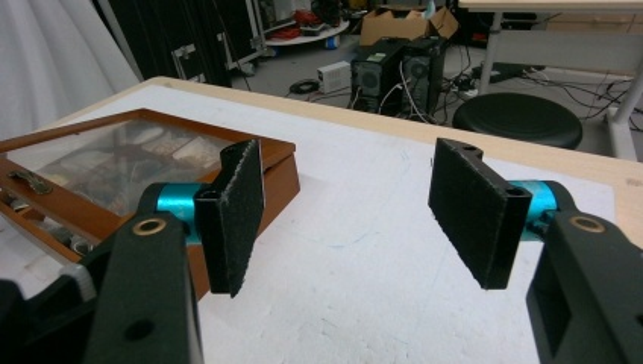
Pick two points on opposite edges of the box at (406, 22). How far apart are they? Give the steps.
True span: about 69.6 cm
Edge pixels: (361, 27), (453, 18)
Span in pixels = sqrt((453 - 361)^2 + (27 - 18)^2) = 92 px
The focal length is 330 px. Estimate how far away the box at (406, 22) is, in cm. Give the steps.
Depth = focal length * true span / span in pixels = 330 * 69.6 / 92 = 249.7 cm
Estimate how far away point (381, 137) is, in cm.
44.9
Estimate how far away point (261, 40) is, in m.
2.587
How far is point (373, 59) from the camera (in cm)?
160.4
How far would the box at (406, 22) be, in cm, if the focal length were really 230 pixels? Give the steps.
Depth = focal length * true span / span in pixels = 230 * 69.6 / 92 = 174.0 cm
